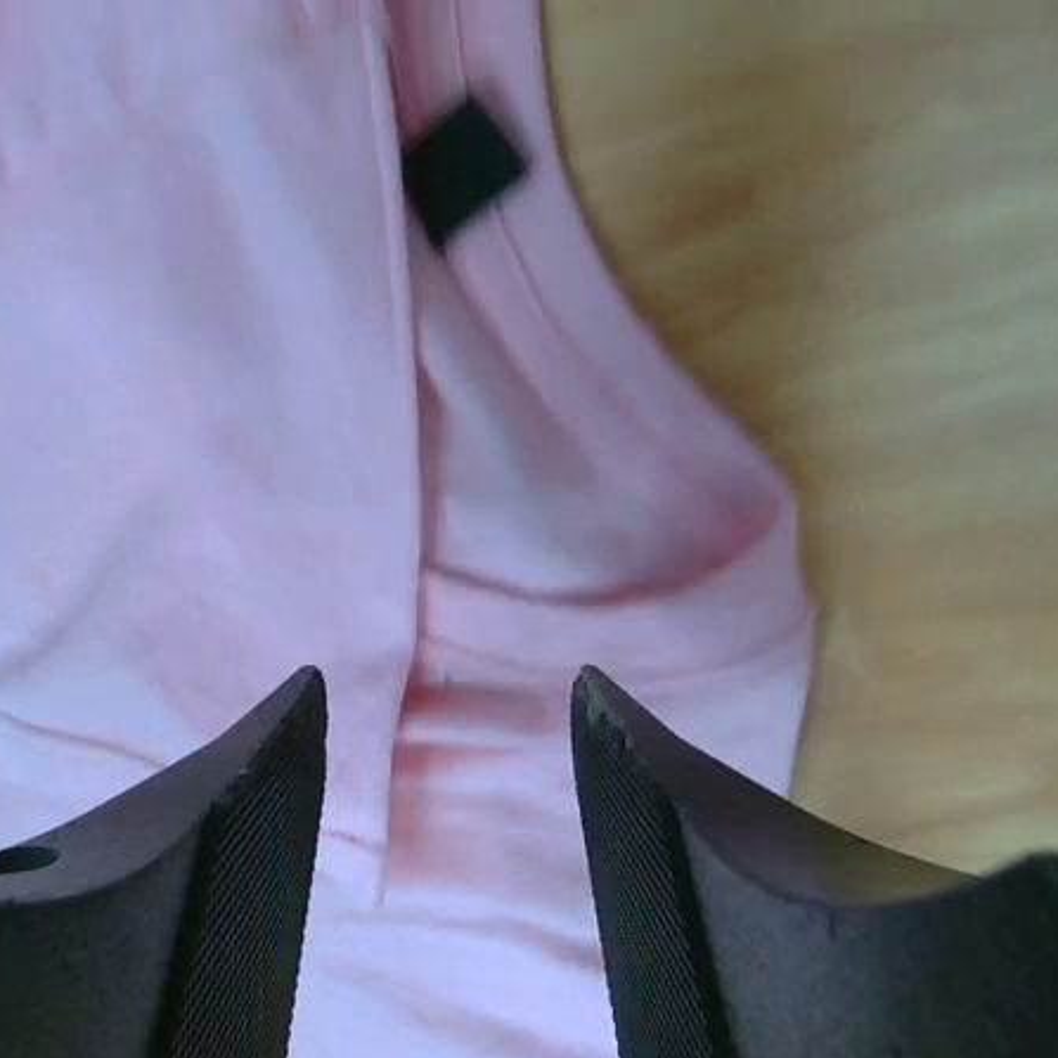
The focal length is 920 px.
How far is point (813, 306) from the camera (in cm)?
14.5
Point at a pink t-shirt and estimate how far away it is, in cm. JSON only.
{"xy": [65, 356], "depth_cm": 19.0}
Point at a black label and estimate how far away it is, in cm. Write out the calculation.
Pixel: (462, 162)
Opposite edges: (414, 209), (501, 128)
Span in pixels = sqrt((501 - 414)**2 + (209 - 128)**2) = 119 px
True span ~ 1.9 cm
Distance from the camera = focal length * true span / span in pixels = 920 * 1.9 / 119 = 14.7 cm
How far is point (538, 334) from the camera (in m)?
0.158
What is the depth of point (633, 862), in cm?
9.8
